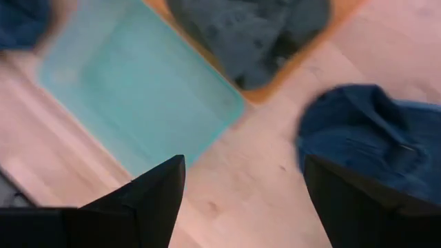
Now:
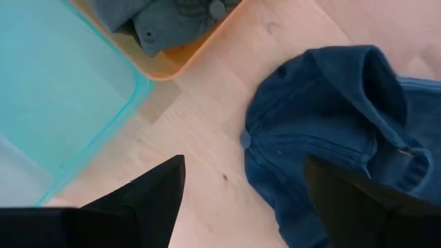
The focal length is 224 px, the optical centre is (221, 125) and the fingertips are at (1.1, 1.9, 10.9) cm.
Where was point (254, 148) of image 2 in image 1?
[304, 147]
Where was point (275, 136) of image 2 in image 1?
[319, 138]
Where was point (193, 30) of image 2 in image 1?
[270, 74]
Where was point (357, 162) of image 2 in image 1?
[376, 155]
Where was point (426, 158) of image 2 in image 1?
[423, 151]
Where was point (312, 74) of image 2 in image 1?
[342, 99]
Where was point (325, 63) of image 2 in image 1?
[350, 94]
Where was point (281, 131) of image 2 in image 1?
[323, 135]
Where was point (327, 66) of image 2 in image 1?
[351, 95]
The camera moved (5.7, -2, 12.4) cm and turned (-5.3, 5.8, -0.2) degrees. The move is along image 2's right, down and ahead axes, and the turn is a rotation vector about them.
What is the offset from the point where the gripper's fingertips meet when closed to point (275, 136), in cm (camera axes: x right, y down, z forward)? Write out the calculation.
In image 1: (319, 138)
Lens distortion: small, but the point shifts too little to triangulate reliably
Estimated depth: about 20.0 cm
Right of the camera = (x - centre x) * depth / focal length = (275 - 221) * 20.0 / 224 = 4.8 cm
Down from the camera = (y - centre y) * depth / focal length = (136 - 125) * 20.0 / 224 = 1.0 cm
Offset = (right, down, depth) - fingertips = (4.8, 1.0, 20.0) - (1.1, 1.9, 10.9) = (3.7, -0.9, 9.1) cm
Is that point where the fingertips would close? no
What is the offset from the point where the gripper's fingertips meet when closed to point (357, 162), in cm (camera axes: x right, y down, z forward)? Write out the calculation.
In image 1: (376, 155)
Lens distortion: small
Without the rotation = (376, 155) rotated by (5.3, -5.8, 0.2) degrees = (343, 133)
Disparity in y = 133 - 162 = -29 px
Pixels from centre = 133 - 125 = 8 px
Depth = (focal length * move down - pixels from centre * move ahead) / disparity = (224 * (-2) - 8 * 12.4) / (-29) = (-448 - 99.2) / (-29) = -547.2 / (-29) = 18.9 cm
Right of the camera: about 11.7 cm
Down from the camera: about 3.2 cm
Offset = (right, down, depth) - fingertips = (11.7, 3.2, 18.9) - (1.1, 1.9, 10.9) = (10.6, 1.3, 8.0) cm
Is that point where the fingertips would close? no
